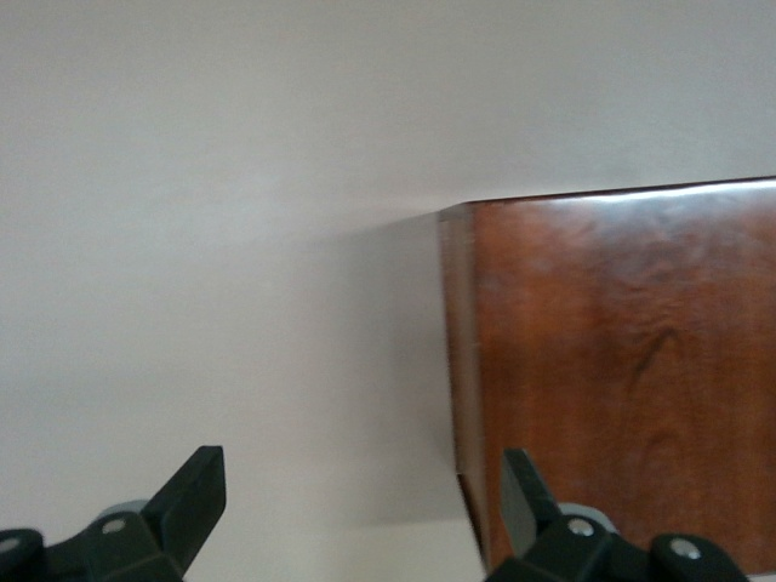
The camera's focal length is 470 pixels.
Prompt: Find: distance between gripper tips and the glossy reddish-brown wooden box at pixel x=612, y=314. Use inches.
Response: 11.4 inches

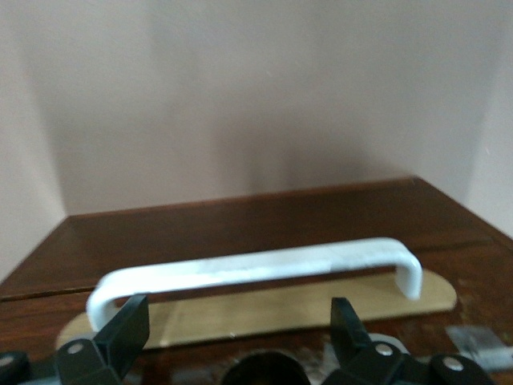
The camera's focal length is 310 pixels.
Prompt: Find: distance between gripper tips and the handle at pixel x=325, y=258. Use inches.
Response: 2.2 inches

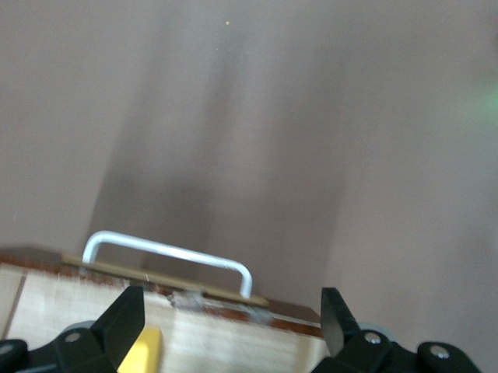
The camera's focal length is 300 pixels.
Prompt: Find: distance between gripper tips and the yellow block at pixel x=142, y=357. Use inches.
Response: 6.8 inches

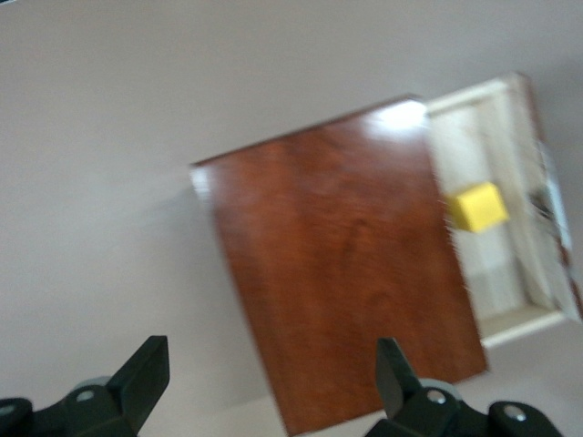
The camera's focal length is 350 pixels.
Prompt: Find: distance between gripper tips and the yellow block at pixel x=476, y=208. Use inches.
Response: 15.5 inches

